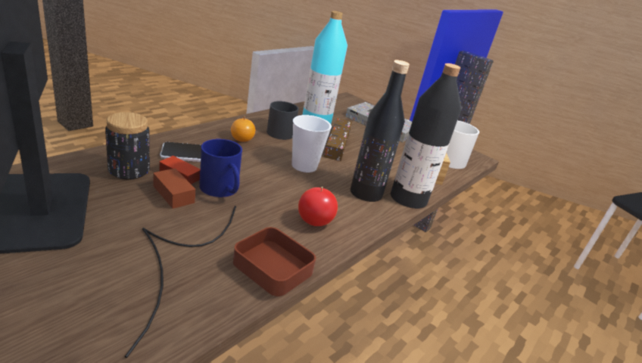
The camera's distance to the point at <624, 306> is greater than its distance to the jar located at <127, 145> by 141.9 cm.
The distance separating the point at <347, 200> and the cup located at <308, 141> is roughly 15.8 cm.
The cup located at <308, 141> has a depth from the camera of 99.7 cm.
